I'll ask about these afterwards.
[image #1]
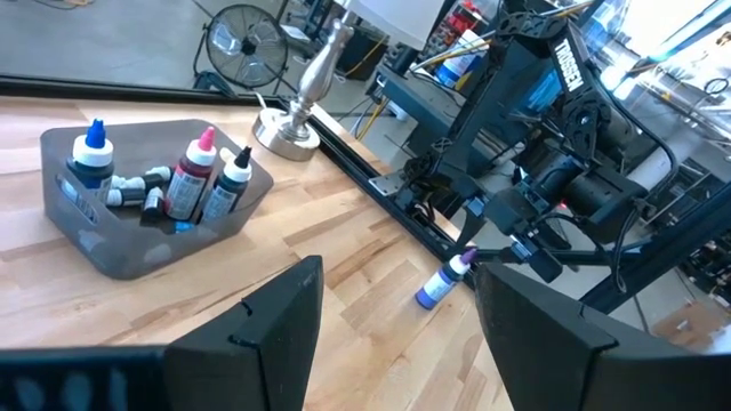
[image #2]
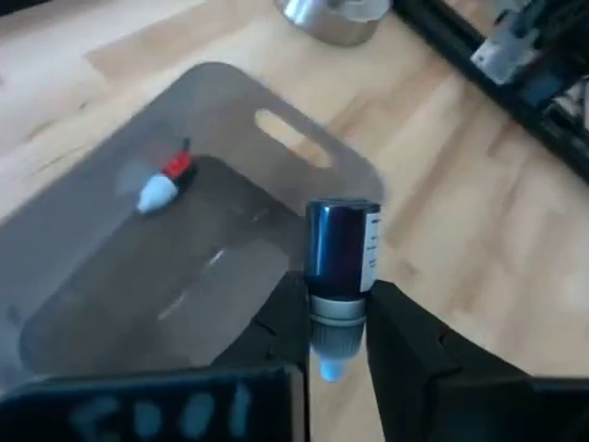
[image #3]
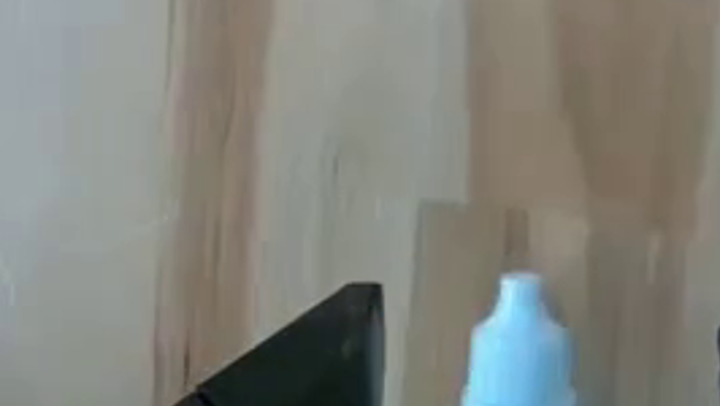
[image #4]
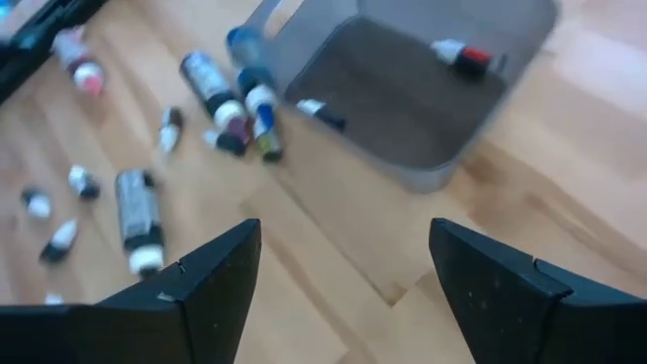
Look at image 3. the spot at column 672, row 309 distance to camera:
14.3 centimeters.
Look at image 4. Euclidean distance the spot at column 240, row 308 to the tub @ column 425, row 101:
24.7 centimeters.
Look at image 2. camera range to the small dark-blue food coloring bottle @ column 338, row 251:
9.1 centimeters.
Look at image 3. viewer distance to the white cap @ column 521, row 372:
13.2 centimeters.
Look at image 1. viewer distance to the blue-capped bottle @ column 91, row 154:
31.1 centimeters.
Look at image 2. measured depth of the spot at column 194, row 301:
24.9 centimeters.
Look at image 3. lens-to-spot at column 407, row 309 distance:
15.2 centimeters.
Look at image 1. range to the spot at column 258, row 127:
66.9 centimeters.
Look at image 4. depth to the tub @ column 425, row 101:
28.2 centimeters.
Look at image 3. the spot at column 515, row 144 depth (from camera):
14.3 centimeters.
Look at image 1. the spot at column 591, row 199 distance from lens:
43.0 centimeters.
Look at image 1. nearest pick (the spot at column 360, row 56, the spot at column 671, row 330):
The spot at column 671, row 330.
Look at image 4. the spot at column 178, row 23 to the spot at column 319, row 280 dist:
36.7 centimeters.
